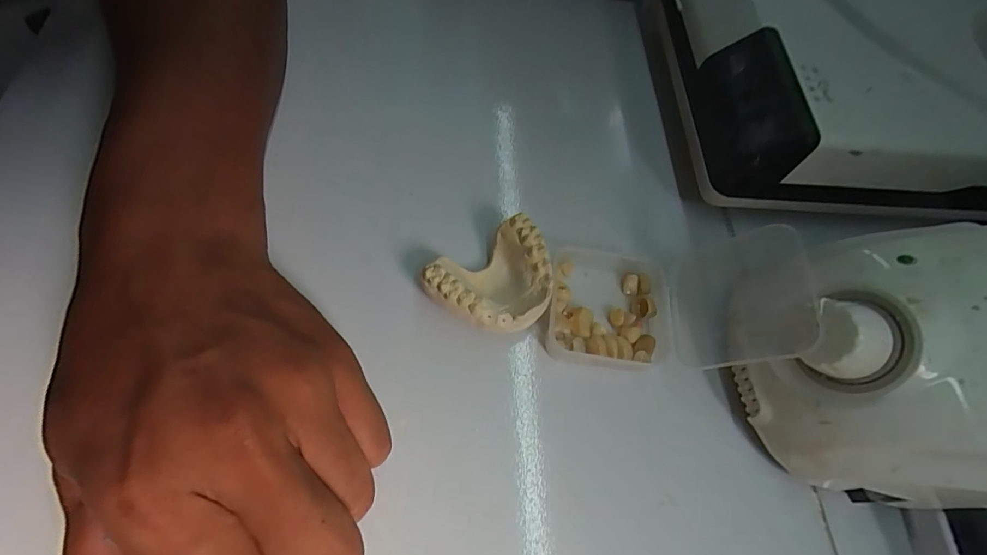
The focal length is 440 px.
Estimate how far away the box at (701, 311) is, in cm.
19.9
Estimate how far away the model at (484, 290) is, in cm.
20.6
